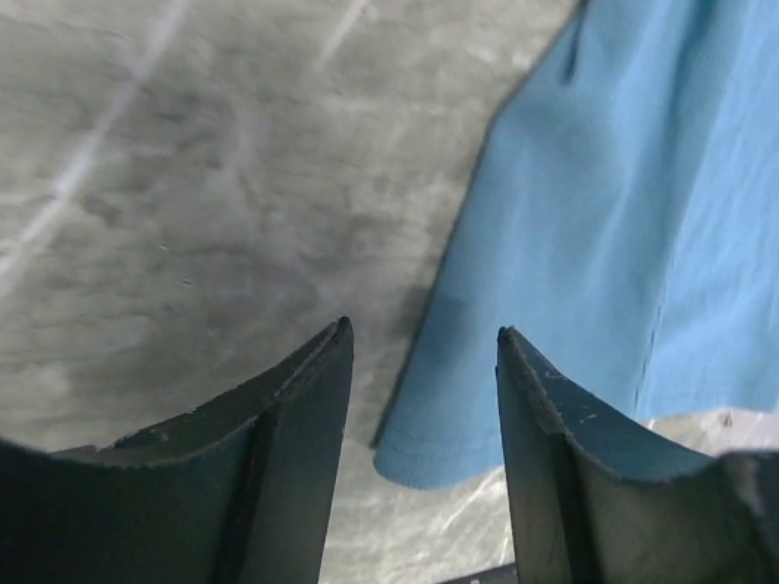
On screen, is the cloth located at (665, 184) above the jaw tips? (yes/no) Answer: yes
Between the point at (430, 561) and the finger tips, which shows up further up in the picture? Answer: the finger tips
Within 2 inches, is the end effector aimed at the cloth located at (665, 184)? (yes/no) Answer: no
